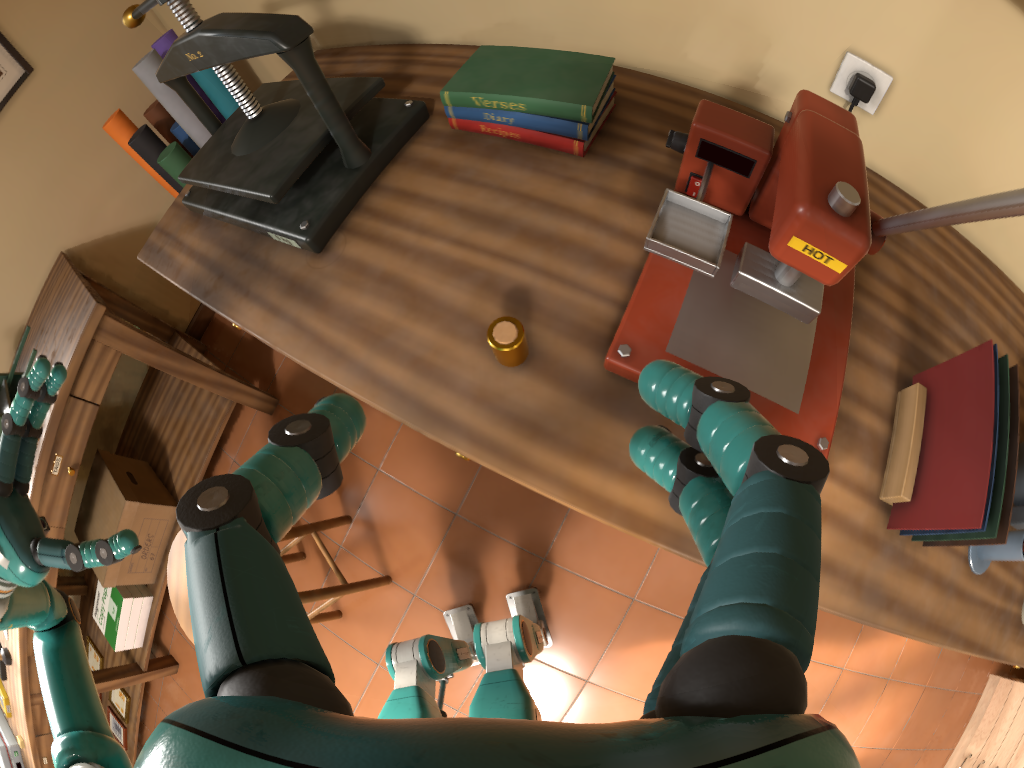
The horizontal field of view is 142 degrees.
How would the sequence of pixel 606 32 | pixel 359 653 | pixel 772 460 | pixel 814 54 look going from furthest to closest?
pixel 359 653, pixel 606 32, pixel 814 54, pixel 772 460

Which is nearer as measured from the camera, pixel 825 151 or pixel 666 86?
pixel 825 151

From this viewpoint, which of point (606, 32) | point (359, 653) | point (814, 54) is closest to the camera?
point (814, 54)

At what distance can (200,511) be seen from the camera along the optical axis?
6.7 cm

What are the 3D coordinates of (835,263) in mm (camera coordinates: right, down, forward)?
(242, -90, 234)

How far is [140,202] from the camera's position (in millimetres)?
1029

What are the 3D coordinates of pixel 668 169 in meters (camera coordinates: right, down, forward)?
(0.213, -0.292, 0.485)

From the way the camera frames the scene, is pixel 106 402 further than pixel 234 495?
Yes

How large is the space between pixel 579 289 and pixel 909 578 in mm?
548

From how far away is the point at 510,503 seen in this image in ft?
4.006

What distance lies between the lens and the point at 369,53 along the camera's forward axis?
69.3 centimetres

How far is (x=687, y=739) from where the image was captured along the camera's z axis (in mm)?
25

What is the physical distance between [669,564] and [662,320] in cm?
99.0

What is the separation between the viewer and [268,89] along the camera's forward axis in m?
0.547

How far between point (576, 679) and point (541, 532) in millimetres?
495

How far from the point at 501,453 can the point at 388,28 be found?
945mm

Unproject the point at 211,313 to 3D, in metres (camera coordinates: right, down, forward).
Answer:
(-1.432, -0.336, 1.595)

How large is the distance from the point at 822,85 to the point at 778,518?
0.750 meters

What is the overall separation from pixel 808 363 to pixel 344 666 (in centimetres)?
152.9

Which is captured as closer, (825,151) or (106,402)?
(825,151)

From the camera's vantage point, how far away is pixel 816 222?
21.7cm

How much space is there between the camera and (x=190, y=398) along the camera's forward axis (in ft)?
4.063

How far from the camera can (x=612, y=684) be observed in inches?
39.82
